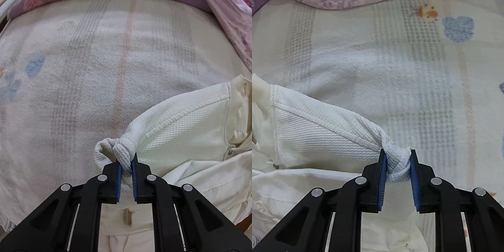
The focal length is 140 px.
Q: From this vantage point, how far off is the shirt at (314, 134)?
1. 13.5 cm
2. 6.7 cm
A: 1. 13.5 cm
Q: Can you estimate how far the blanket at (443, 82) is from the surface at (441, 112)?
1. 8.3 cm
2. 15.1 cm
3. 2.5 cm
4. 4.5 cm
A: 4. 4.5 cm
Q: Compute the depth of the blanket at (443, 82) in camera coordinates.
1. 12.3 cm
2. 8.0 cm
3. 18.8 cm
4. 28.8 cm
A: 3. 18.8 cm
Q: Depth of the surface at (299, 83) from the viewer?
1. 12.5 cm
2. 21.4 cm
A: 2. 21.4 cm
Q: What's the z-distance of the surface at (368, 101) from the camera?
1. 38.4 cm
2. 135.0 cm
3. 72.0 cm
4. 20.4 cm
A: 4. 20.4 cm
